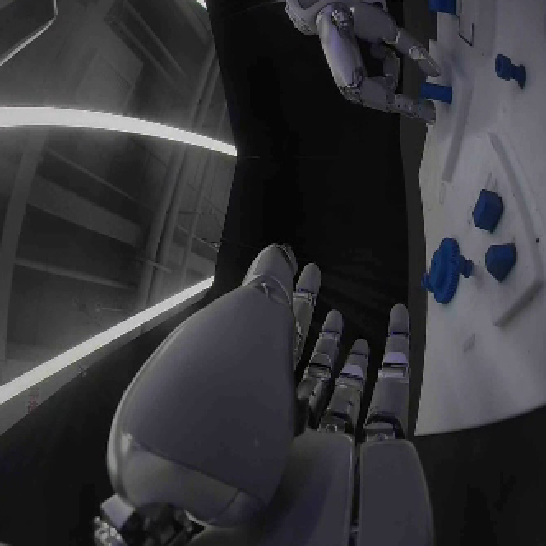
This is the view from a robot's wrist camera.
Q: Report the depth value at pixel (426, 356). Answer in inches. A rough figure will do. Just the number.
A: 9
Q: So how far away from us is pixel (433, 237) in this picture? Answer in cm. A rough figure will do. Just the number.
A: 28
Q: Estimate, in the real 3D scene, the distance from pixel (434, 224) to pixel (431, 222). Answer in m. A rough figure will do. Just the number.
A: 0.02
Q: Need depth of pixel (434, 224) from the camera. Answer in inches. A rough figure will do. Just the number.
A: 11
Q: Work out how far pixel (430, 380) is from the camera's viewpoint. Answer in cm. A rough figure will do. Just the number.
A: 21
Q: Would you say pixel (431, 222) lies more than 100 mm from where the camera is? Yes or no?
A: yes
